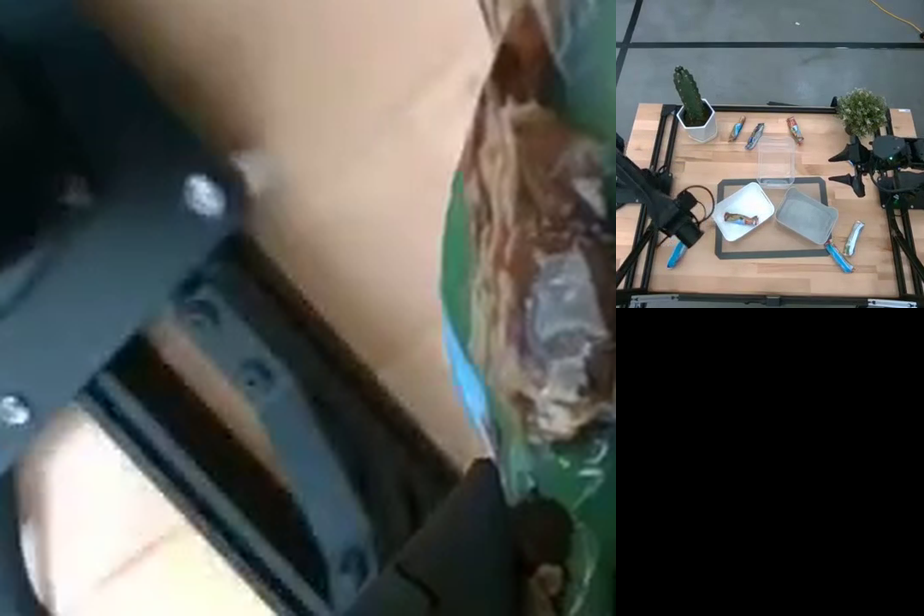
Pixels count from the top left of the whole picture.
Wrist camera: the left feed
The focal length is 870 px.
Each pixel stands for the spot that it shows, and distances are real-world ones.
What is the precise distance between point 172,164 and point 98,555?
16.5cm

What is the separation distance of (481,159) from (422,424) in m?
0.184

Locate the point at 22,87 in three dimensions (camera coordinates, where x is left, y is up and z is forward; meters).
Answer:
(0.066, 0.052, 0.217)

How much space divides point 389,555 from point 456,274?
157mm

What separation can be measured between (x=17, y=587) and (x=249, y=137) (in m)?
0.216

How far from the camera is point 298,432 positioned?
23.9 centimetres

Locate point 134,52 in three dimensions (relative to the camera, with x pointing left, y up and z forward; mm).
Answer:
(46, 70, 249)

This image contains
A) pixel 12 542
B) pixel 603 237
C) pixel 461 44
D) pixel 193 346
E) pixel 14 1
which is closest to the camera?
pixel 603 237

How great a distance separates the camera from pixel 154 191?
9.15 inches

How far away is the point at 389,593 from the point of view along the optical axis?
2.63 inches

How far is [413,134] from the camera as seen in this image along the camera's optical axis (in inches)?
8.74

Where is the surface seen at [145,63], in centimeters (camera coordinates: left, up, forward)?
(4.3, 6.7, 24.9)

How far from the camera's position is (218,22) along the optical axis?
0.771 feet

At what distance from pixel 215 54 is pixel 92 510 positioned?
0.166 m

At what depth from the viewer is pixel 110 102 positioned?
0.228m

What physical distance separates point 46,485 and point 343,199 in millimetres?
164

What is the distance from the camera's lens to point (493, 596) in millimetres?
66

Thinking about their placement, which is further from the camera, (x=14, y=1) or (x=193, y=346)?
(x=193, y=346)

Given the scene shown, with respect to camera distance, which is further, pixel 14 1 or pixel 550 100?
pixel 14 1

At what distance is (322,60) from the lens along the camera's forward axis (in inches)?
8.88

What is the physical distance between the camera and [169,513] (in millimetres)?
296

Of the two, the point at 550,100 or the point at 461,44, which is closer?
the point at 550,100

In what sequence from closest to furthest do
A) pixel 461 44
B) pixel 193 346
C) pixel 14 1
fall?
pixel 461 44
pixel 14 1
pixel 193 346
